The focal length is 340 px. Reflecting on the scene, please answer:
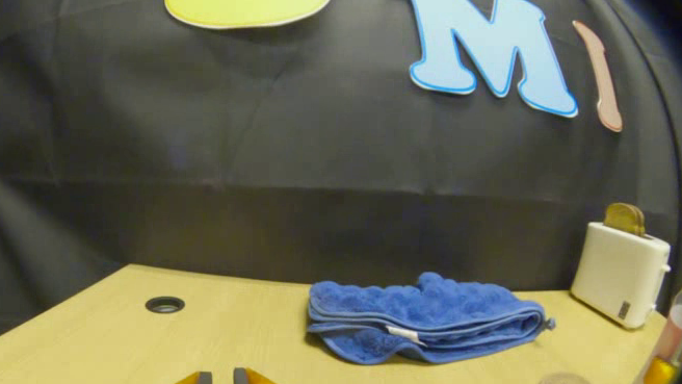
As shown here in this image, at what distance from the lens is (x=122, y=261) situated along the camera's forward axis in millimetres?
510

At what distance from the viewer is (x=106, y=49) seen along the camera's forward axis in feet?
1.439

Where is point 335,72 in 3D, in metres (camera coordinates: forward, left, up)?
(0.514, -0.004, 0.218)

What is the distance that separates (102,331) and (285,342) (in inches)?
9.05

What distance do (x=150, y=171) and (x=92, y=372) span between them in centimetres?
37.8

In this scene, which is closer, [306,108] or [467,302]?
[467,302]

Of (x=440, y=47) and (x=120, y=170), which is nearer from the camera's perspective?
(x=120, y=170)

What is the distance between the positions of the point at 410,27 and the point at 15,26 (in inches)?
31.45

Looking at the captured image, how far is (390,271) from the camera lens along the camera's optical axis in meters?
0.541

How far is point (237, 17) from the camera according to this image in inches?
18.75

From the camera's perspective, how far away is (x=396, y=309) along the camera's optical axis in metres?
0.414

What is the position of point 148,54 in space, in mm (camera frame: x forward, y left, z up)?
(459, 302, 283)

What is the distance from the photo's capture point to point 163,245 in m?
0.511

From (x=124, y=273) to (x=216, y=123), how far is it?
35.1cm

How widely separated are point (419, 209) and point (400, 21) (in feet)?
1.213

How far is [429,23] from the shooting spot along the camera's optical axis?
1.714 ft

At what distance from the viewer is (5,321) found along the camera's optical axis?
402 mm

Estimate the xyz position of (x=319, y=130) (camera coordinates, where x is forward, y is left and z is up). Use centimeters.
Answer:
(51.5, 2.9, 10.8)

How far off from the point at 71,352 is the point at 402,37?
70.5cm

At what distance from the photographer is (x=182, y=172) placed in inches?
19.41

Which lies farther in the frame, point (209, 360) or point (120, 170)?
point (120, 170)
